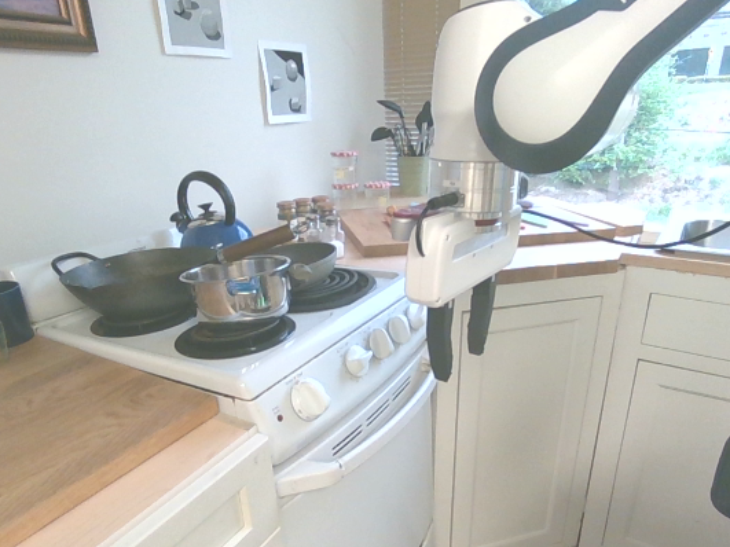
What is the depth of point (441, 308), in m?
0.541
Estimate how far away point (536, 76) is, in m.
0.370
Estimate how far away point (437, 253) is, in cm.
48.6
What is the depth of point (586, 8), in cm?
35.5
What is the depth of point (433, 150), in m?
0.525
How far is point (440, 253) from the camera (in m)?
0.488
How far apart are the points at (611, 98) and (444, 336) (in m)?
0.264
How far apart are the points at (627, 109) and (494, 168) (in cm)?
11.4
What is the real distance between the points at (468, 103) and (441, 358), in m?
0.248
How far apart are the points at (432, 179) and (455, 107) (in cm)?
7.0
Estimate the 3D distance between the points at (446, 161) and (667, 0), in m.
0.214
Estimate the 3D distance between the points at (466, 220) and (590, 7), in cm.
20.0
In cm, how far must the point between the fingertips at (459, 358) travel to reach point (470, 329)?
4.5
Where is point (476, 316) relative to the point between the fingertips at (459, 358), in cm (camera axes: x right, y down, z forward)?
2.2, -4.7, 1.6
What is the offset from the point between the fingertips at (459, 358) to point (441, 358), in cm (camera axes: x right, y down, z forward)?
-2.8, -0.3, -4.7
